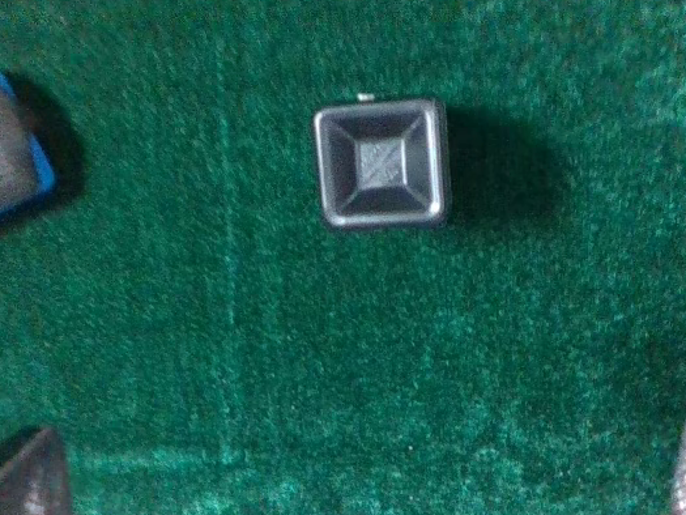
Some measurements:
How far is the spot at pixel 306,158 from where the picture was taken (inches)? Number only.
12.6
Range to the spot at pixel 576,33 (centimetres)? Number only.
30.3
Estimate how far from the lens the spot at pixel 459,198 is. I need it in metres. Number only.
0.316
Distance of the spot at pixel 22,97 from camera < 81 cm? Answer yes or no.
yes
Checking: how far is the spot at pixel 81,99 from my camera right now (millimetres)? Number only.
328
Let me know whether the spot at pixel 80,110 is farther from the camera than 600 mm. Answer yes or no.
no
